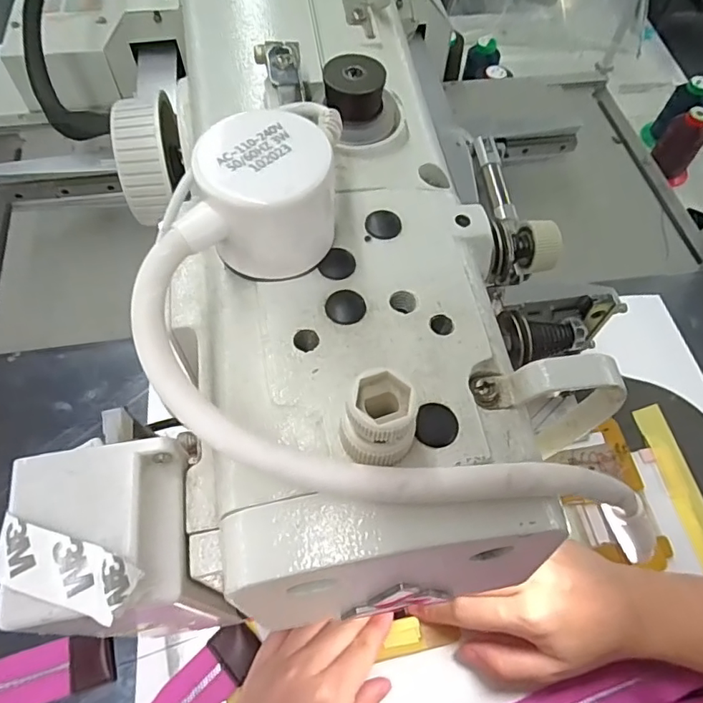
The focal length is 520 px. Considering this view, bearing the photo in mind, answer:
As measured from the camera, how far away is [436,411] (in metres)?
0.145

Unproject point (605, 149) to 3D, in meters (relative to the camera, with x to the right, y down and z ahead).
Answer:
(0.286, -0.228, 0.589)

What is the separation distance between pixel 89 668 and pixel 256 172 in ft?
1.120

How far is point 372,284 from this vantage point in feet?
0.541

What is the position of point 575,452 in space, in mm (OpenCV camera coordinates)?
(174, 78, 405)

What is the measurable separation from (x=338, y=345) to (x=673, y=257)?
1.651 feet

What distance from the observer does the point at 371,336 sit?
0.155 metres

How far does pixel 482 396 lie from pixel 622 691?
301 mm

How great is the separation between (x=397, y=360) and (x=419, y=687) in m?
0.279

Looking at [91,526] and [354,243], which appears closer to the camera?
[91,526]

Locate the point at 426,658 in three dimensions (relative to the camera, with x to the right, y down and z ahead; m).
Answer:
(0.048, 0.198, 0.338)

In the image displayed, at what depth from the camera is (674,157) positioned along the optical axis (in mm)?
707

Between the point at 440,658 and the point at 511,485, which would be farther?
the point at 440,658

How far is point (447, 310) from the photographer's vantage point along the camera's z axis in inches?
6.33

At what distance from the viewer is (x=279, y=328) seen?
0.156 metres

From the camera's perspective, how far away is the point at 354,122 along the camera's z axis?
7.84 inches

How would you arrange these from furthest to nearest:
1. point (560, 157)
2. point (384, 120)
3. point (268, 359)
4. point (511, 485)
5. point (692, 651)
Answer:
point (560, 157) → point (692, 651) → point (384, 120) → point (268, 359) → point (511, 485)

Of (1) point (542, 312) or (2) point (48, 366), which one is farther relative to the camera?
(2) point (48, 366)

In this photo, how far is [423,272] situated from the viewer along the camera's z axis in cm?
16.8

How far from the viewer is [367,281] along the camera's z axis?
16.5 centimetres

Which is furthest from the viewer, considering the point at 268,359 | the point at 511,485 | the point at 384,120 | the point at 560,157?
the point at 560,157

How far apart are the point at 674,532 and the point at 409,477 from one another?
1.171ft

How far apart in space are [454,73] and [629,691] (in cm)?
73.9
